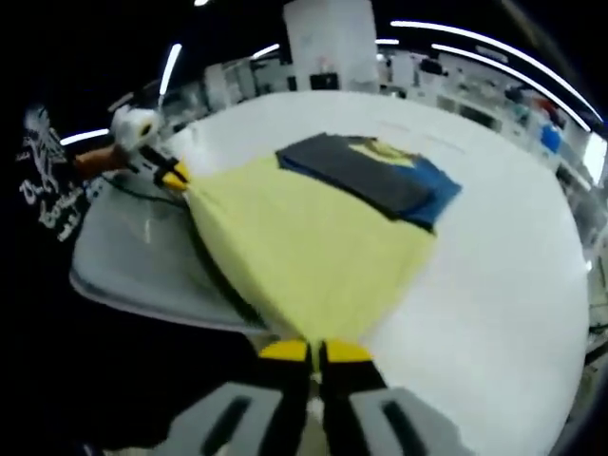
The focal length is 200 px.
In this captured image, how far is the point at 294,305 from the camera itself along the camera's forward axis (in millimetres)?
130

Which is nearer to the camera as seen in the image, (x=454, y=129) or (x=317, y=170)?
(x=317, y=170)

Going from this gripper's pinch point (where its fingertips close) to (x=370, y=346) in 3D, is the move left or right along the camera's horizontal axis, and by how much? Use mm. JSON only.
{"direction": "right", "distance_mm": 37}

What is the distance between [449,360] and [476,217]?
0.690 feet

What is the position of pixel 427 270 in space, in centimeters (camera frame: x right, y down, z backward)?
(12.0, 2.6, -18.0)

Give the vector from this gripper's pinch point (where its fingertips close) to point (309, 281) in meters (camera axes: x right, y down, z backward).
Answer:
(-0.013, -0.028, -0.023)

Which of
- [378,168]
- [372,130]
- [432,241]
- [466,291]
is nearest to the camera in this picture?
[466,291]

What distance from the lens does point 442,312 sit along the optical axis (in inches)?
5.89

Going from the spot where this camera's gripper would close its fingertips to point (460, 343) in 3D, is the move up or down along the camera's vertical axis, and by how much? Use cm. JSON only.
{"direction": "down", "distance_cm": 3.3}

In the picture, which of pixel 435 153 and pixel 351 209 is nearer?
pixel 351 209

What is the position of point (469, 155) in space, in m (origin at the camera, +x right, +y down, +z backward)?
(0.398, -0.227, -0.346)

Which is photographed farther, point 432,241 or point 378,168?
point 378,168

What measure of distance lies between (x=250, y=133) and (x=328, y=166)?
41.6cm

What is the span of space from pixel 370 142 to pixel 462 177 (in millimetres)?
202

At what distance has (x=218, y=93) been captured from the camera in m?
3.548

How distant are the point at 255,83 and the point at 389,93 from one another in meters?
3.705

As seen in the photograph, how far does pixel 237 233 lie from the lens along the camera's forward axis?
173 millimetres

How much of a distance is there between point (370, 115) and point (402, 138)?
0.790 ft

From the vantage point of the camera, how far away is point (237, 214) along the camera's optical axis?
0.659 feet

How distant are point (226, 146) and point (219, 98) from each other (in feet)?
16.757

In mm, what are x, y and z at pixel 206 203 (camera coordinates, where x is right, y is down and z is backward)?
(-124, -49, -211)

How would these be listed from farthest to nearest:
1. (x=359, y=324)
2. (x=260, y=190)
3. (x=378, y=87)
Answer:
(x=378, y=87) > (x=260, y=190) > (x=359, y=324)

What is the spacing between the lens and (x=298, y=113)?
0.666 metres

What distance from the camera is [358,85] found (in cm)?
207.7

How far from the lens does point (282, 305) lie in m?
0.128

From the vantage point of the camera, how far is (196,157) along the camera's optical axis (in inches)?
20.62

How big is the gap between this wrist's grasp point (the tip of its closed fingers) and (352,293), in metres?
0.033
